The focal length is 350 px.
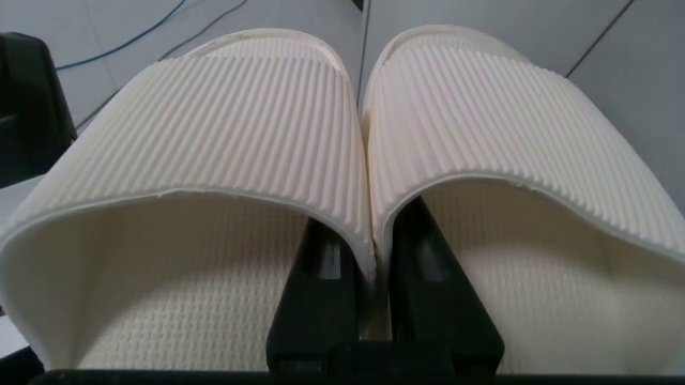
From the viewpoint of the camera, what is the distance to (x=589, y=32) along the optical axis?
38.2 cm

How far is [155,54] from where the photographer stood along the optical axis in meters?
0.890

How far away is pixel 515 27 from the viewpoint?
0.451 meters

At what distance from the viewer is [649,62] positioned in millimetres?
344

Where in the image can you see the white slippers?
(246, 139)
